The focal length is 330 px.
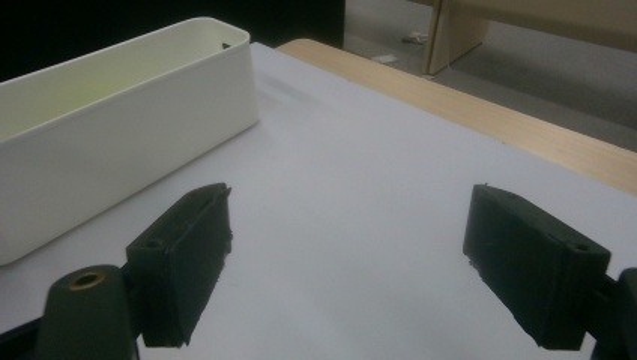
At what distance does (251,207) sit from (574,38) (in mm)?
1529

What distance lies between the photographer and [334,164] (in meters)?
0.316

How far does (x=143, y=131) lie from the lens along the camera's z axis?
0.889ft

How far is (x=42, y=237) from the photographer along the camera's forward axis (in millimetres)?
256

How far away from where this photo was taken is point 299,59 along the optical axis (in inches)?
20.60

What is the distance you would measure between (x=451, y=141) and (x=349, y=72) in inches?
8.46

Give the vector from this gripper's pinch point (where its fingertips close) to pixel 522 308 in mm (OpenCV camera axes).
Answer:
(39, 24, -37)

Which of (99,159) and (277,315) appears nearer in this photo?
(277,315)

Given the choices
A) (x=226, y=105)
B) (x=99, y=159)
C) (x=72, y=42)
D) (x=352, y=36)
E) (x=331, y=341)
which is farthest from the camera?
(x=352, y=36)

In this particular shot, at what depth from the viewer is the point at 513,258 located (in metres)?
0.079

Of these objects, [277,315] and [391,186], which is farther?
[391,186]

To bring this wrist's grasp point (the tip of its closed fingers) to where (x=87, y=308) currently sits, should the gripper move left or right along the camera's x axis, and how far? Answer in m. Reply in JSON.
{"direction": "left", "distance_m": 0.046}

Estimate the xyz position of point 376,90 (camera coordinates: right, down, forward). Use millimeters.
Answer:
(80, -122, 446)

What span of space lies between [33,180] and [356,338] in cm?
24.8

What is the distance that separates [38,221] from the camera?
0.246 meters

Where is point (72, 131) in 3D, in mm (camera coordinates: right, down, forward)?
(-176, -35, 232)

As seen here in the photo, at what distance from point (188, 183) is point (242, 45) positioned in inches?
5.39

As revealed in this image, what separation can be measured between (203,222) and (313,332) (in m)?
0.164

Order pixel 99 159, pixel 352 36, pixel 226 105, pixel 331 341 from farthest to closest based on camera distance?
pixel 352 36
pixel 226 105
pixel 99 159
pixel 331 341

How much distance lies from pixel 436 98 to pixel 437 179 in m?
0.173

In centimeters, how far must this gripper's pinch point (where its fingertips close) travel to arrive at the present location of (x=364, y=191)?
18.0

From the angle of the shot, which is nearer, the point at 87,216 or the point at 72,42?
the point at 87,216

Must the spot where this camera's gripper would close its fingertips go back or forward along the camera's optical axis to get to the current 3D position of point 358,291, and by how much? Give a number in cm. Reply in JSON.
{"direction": "forward", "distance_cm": 11.4}

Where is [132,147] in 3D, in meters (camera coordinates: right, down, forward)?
(-0.154, -0.027, 0.271)

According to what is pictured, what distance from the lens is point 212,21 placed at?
34.2 cm

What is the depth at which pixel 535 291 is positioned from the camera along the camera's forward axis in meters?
0.072

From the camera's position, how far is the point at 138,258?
0.061 m
